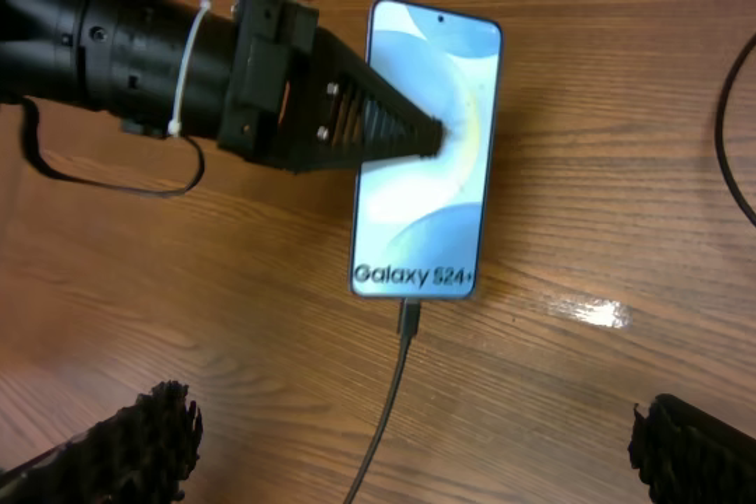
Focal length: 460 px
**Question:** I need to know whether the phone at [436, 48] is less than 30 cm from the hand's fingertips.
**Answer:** yep

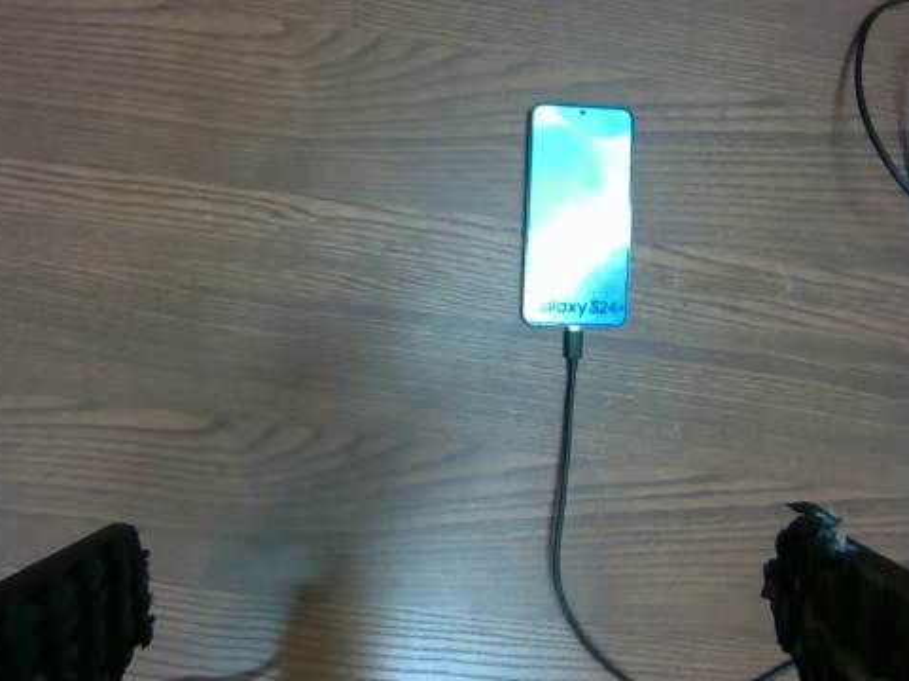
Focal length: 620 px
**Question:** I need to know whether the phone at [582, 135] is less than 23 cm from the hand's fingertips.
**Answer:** nope

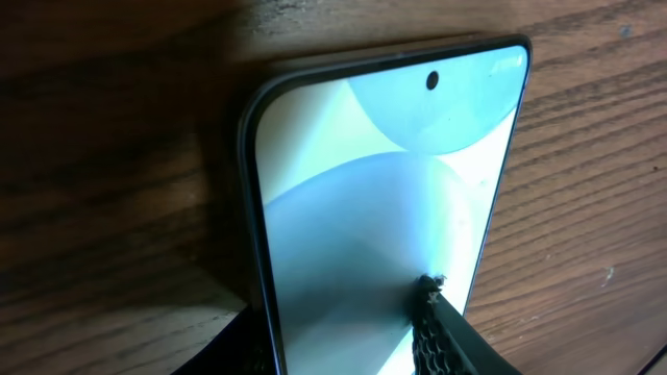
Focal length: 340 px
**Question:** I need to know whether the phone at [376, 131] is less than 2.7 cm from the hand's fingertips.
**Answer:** nope

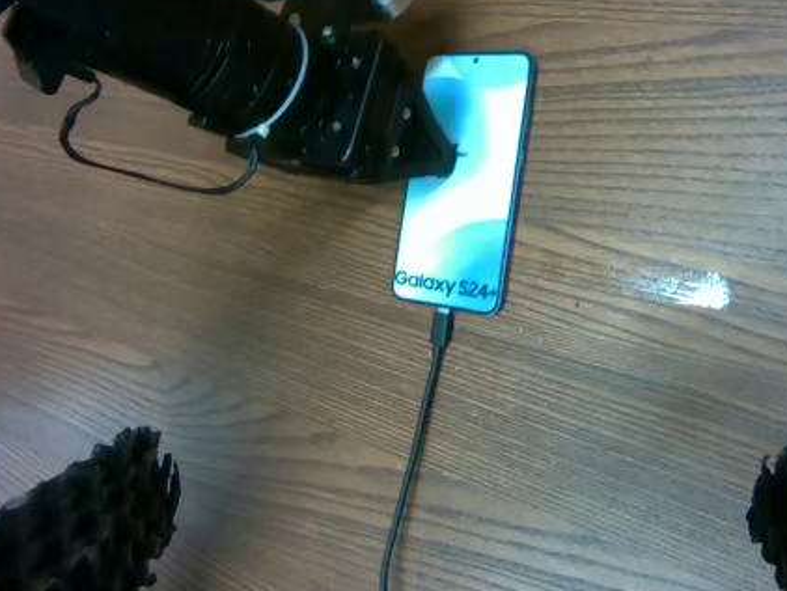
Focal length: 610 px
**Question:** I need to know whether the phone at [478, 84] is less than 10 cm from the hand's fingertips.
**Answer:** nope

